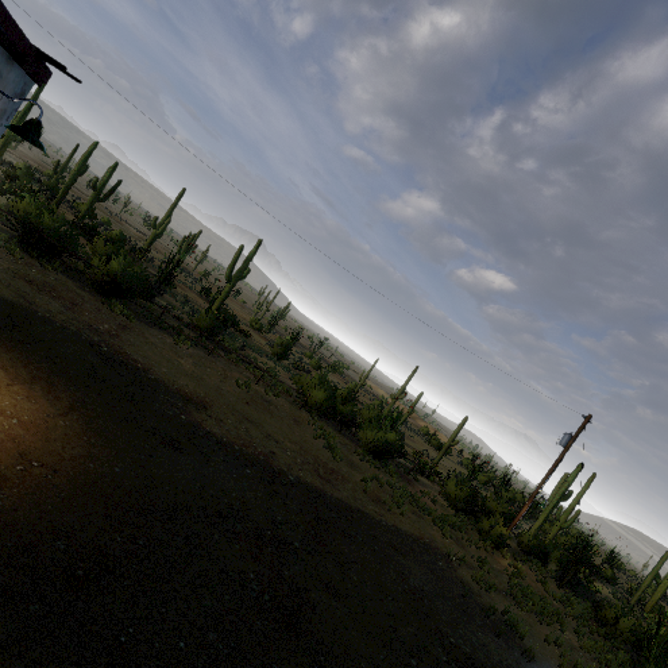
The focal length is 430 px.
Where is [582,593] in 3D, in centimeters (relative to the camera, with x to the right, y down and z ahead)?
(1374, 1437, 2278)

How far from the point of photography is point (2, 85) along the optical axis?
17.7ft

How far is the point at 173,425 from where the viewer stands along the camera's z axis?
31.5ft

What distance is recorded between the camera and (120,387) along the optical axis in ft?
31.2

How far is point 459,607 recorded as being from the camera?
11.0 m

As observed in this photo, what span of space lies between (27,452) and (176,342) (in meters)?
11.8

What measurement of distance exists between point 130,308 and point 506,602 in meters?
18.5

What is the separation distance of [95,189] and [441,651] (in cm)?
4083

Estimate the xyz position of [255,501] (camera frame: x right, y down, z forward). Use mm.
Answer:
(-1636, 3525, 8877)

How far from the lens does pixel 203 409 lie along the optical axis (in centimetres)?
1200

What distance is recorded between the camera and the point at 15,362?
7630 mm

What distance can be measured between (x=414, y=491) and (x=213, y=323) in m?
13.5

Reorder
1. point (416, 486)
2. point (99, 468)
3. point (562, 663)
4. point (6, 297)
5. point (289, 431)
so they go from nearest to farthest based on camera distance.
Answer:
point (99, 468) < point (6, 297) < point (562, 663) < point (289, 431) < point (416, 486)

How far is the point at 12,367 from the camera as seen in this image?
24.3ft

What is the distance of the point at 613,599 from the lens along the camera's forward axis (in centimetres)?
3344

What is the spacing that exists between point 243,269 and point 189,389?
77.3ft

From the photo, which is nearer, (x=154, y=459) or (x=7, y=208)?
(x=154, y=459)

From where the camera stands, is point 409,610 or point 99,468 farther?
point 409,610

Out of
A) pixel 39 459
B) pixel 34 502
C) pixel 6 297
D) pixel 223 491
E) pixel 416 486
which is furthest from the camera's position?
pixel 416 486

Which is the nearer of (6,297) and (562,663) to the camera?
(6,297)

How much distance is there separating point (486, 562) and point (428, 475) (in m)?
11.0

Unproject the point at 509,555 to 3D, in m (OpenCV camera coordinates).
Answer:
(8.46, 10.71, 20.04)

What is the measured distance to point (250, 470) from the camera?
406 inches
